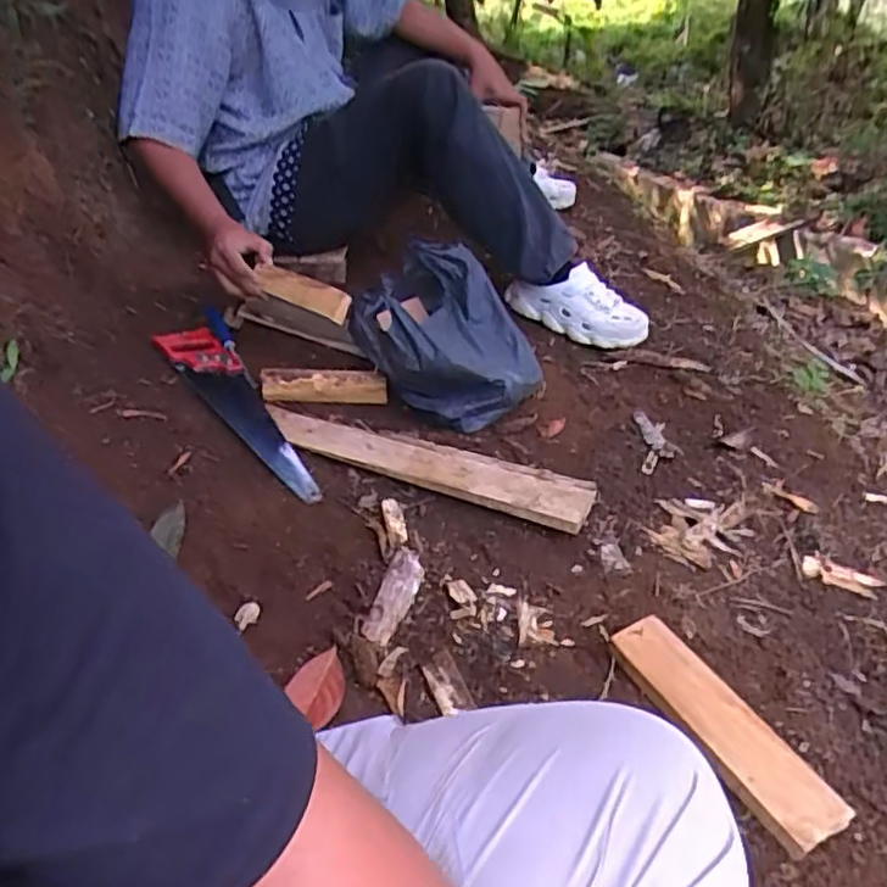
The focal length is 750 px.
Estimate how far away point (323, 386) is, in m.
1.166
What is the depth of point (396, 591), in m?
0.833
